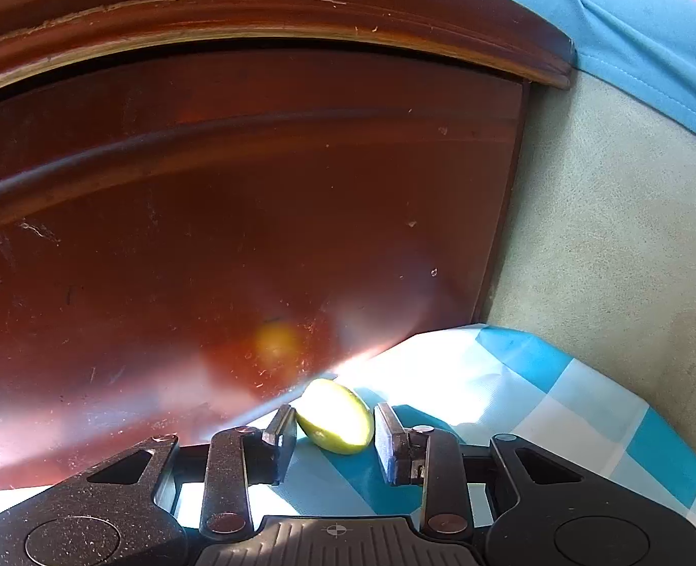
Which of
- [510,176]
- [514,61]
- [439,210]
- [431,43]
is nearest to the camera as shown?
[431,43]

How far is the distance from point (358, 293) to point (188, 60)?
4.54 inches

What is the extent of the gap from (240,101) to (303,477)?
136 mm

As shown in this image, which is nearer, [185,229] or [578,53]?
[185,229]

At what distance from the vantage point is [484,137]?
0.529ft

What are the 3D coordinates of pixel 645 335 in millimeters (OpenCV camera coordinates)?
(162, 23, 158)

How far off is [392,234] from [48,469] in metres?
0.18

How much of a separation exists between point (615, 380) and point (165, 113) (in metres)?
0.24

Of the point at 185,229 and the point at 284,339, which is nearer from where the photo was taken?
the point at 185,229

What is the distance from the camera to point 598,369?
186 mm

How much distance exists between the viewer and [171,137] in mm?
87

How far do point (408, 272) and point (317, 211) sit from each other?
0.06 m

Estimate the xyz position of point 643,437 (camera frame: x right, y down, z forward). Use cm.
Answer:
(15.6, 7.5, 14.1)

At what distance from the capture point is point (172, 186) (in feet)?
0.31

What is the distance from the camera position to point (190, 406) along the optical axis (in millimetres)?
139

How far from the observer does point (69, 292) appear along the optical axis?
89 millimetres

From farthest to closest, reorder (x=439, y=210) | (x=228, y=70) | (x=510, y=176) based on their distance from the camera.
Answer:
(x=510, y=176)
(x=439, y=210)
(x=228, y=70)

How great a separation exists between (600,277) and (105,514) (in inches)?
9.08

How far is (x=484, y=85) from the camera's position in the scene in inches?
5.58

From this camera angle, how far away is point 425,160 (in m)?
0.15

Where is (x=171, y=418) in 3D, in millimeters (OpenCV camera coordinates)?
(-72, 54, 135)

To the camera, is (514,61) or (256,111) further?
(514,61)

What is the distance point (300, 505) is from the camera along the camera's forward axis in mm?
126
